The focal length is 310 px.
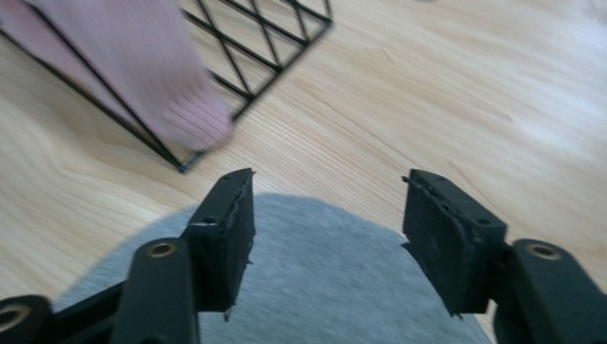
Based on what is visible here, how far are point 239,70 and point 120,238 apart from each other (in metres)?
0.12

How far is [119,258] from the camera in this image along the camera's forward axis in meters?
0.16

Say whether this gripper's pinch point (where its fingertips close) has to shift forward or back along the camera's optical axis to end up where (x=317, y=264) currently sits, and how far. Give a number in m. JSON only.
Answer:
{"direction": "forward", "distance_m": 0.048}

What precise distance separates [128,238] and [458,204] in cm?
16.0

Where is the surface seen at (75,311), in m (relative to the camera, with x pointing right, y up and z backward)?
(-0.045, -0.028, -0.061)

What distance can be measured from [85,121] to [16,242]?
0.08 meters

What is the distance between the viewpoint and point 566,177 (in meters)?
0.20

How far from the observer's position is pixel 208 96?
0.17m

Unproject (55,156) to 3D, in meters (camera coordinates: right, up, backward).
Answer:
(-0.146, 0.009, -0.182)

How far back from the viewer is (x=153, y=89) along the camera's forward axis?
0.15m

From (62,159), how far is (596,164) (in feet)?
1.09

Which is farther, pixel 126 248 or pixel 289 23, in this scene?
pixel 289 23

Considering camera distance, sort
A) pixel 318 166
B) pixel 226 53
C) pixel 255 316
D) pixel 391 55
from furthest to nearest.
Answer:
pixel 391 55
pixel 226 53
pixel 318 166
pixel 255 316

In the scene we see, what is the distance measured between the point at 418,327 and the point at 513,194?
0.342ft

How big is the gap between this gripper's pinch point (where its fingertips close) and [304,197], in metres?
0.06

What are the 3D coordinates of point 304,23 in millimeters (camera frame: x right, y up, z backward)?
(1, 113, -238)

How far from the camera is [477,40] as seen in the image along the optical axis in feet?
0.80

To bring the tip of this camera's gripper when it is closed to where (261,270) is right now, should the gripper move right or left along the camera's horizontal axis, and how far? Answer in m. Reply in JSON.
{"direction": "left", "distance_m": 0.030}

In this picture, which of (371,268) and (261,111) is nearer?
(371,268)

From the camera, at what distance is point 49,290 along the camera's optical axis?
152mm

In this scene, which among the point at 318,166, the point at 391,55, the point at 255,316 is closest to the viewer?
the point at 255,316

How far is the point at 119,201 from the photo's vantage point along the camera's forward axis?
173 mm

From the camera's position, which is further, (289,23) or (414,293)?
(289,23)

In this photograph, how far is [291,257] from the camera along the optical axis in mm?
161

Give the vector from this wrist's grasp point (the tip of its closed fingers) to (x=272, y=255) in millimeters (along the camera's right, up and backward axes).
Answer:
(-24, -37, -48)

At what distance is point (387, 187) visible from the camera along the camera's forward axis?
0.19 meters

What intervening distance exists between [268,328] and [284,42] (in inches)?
7.42
